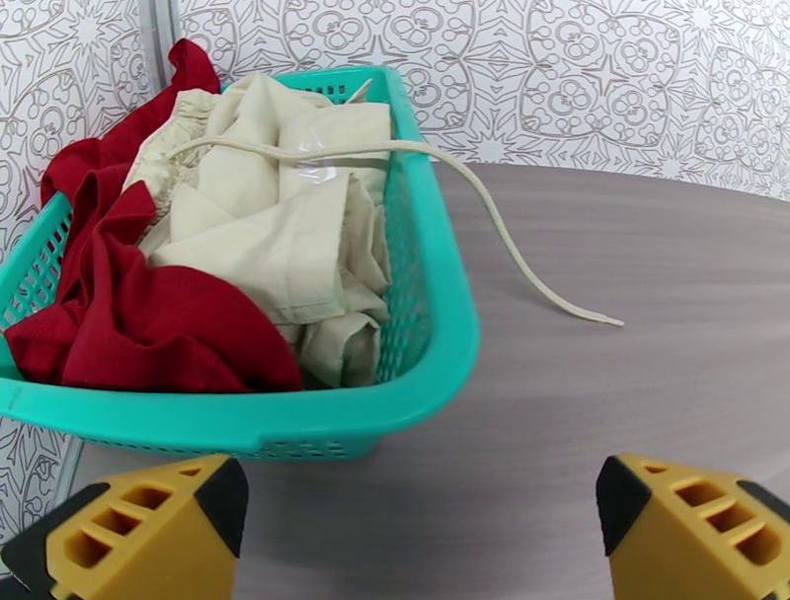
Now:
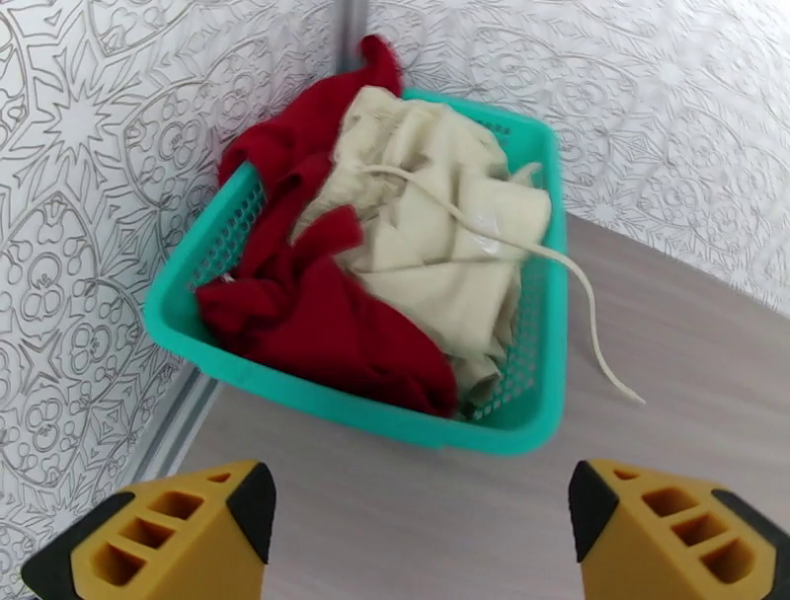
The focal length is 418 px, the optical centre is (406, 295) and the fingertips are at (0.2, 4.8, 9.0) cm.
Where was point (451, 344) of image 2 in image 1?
[285, 302]
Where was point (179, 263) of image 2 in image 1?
out of view
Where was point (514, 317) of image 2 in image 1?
[382, 251]
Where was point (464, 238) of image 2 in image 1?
[288, 177]
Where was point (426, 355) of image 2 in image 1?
[218, 307]
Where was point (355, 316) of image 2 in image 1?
[119, 286]
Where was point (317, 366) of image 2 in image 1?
[98, 369]
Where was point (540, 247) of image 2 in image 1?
[382, 143]
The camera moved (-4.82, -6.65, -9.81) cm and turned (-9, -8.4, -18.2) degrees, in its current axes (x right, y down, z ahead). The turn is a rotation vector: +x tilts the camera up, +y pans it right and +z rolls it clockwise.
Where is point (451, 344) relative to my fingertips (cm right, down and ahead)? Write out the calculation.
Same point in image 1: (285, 302)
Lens distortion: small
With the camera's turn undone = (285, 302) rotated by (9, 8.4, 18.2) degrees = (361, 209)
Disparity in y = 209 − 344 = -135 px
Pixels from centre = 209 − 295 = -86 px
Depth = (focal length × move down − pixels from centre × move ahead) ÷ disparity = (418 × (-6.65) − (-86) × (-9.81)) ÷ (-135) = (-2779.7 − 843.66) ÷ (-135) = -3623.36 ÷ (-135) = 26.8 cm
Right of the camera = (x − centre x) × depth ÷ focal length = (451 − 406) × 26.8 ÷ 418 = 2.9 cm
Down from the camera = (y − centre y) × depth ÷ focal length = (344 − 295) × 26.8 ÷ 418 = 3.1 cm
Offset = (right, down, depth) − fingertips = (2.9, 3.1, 26.8) − (0.2, 4.8, 9.0) = (2.7, -1.7, 17.8) cm
Would the fingertips close on that exact spot? no
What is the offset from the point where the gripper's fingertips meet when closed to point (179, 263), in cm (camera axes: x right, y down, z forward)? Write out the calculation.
Same point in image 1: out of view, so can't triangulate
Depth by eye ≈ 24.9 cm
Right of the camera ≈ -15.4 cm
Down from the camera ≈ -2.1 cm
Offset = (right, down, depth) − fingertips = (-15.4, -2.1, 24.9) − (0.2, 4.8, 9.0) = (-15.6, -6.9, 15.9) cm
Would the fingertips close on that exact spot? no
